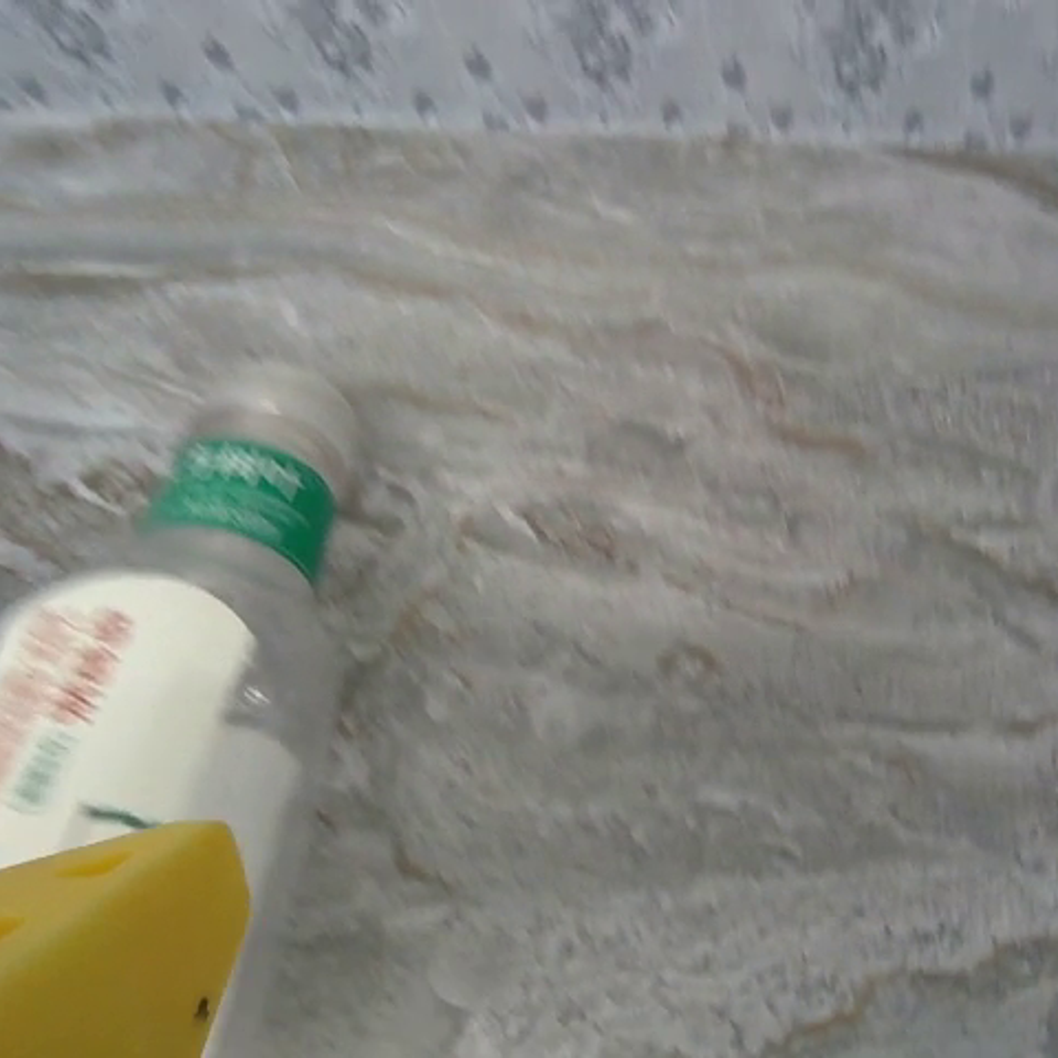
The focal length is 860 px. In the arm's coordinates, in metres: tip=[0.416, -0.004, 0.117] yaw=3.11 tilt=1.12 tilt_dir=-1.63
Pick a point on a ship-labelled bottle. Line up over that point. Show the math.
Ship-labelled bottle: at (157, 688)
Where the gripper would land: (640, 1026)
Error right in the image ~ -0.084 m
Error up in the image ~ 0.041 m
Image right, in the arm's axes = (cos(yaw), sin(yaw)) = (cos(3.11), sin(3.11)) = (-1.000, 0.032)
Image up, in the arm's axes = (-sin(yaw), cos(yaw)) = (-0.032, -1.000)
Move = error right * image right + error up * image up = -0.084 * (-1.000, 0.032) + 0.041 * (-0.032, -1.000) = (0.083, -0.044) m
New position = tip + move = (0.416, -0.004) + (0.083, -0.044) = (0.499, -0.048) m
Length of the move = sqrt(0.083**2 + (-0.044)**2) = 0.094 m
Lined up before moving (within 0.02 m)? 0.094 >= 0.02, so no
